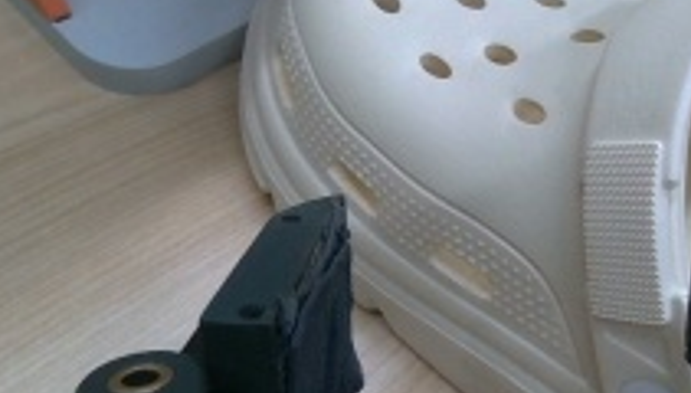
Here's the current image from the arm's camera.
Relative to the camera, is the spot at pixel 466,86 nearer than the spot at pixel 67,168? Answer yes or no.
Yes
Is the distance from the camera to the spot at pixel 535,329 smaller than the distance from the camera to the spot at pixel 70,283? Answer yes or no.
Yes
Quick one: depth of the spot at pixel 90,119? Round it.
0.23 m
